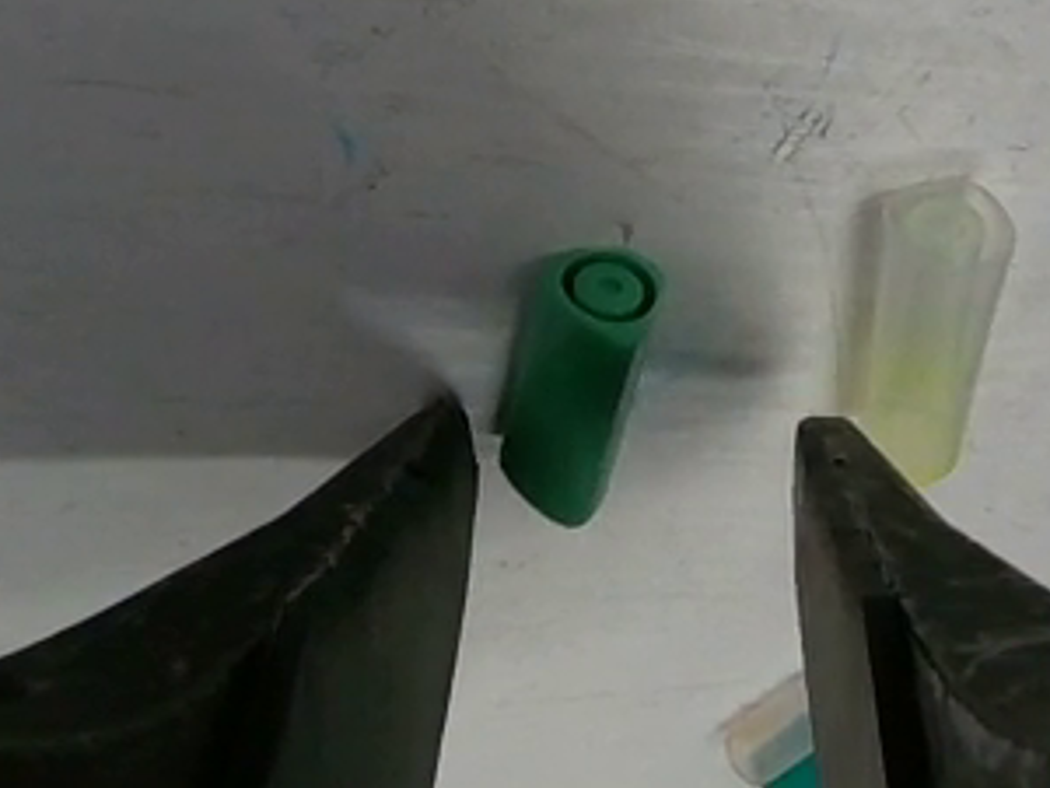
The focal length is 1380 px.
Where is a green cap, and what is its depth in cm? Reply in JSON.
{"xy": [589, 302], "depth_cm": 13.1}
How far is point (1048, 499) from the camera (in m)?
0.197
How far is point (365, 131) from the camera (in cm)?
11.6
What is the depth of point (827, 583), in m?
0.106
